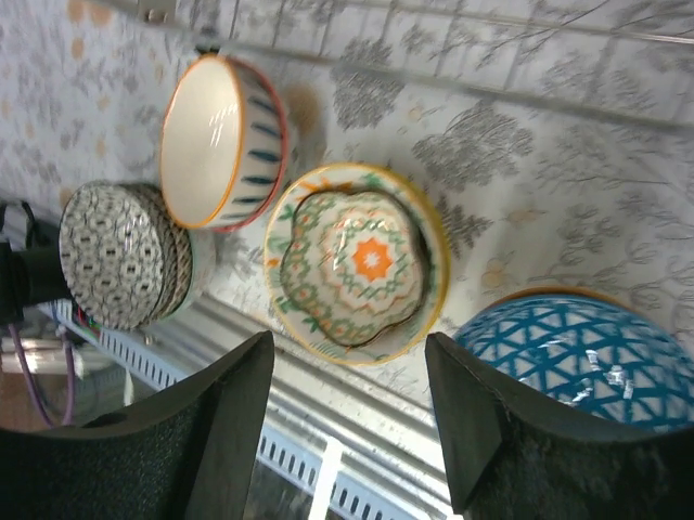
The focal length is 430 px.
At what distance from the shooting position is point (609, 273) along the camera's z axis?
0.24 meters

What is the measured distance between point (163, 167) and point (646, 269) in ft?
1.07

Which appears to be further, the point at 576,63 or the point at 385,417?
the point at 385,417

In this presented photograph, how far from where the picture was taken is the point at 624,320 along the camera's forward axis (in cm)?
16.1

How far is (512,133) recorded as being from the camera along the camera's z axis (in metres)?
0.26

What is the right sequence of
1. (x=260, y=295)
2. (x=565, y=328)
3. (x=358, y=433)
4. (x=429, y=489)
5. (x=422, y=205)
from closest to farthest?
(x=565, y=328), (x=422, y=205), (x=429, y=489), (x=358, y=433), (x=260, y=295)

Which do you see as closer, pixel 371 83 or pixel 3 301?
pixel 371 83

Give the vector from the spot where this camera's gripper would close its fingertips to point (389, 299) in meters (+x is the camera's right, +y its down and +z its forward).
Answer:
(0.026, 0.004, 0.124)

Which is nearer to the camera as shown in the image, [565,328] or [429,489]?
[565,328]

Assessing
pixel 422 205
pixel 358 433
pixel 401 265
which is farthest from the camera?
pixel 358 433

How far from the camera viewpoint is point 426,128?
282mm

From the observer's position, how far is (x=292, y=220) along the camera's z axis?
0.895ft

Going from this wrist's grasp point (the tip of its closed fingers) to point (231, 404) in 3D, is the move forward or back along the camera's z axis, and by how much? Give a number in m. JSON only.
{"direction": "back", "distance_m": 0.051}

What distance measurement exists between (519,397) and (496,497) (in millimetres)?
20

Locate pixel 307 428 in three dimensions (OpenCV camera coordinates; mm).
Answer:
(-38, 142, 367)

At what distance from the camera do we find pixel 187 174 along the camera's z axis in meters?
0.32

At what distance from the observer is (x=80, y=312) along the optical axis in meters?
0.50

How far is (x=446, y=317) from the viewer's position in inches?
11.59

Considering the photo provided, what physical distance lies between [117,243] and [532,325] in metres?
0.29

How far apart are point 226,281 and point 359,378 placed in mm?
150

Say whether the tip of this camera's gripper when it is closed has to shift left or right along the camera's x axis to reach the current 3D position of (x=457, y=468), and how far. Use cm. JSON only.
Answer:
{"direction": "right", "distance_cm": 2.8}

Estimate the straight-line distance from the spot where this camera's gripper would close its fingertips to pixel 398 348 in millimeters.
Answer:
100

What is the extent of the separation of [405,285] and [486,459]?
7.36 inches

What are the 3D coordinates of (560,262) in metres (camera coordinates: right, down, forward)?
(0.127, -0.001, 0.257)

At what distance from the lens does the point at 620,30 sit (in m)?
0.23

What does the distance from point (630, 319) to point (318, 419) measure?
26.3cm

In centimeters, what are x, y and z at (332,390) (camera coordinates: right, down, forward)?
(-1.5, 10.3, 34.9)
